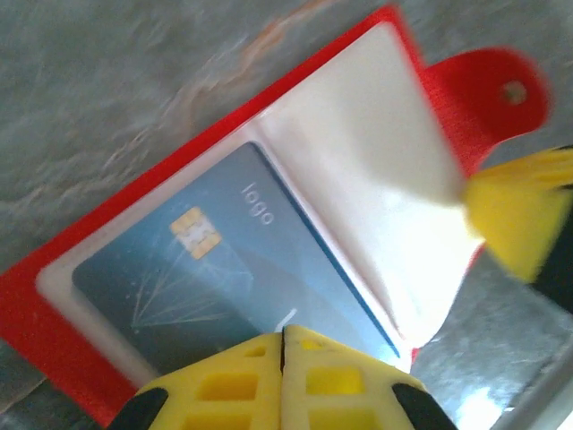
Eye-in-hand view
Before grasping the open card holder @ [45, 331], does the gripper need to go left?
yes
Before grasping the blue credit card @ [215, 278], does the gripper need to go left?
yes
